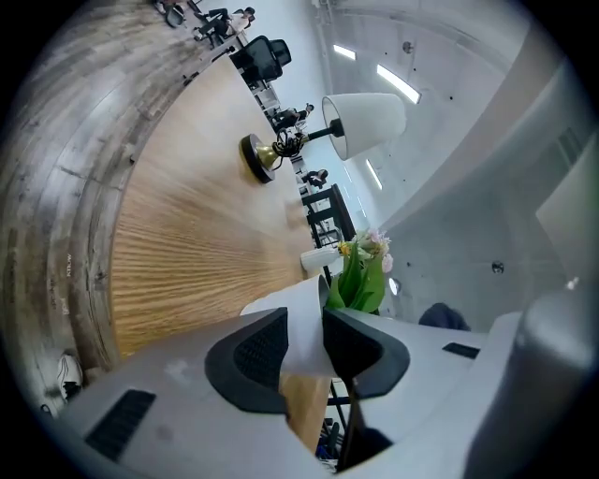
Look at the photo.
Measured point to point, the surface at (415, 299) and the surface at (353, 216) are 3.95 meters apart.
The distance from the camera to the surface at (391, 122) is 0.23 meters.
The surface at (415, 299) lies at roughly 4.17 meters from the camera.
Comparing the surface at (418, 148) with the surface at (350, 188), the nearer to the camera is the surface at (418, 148).
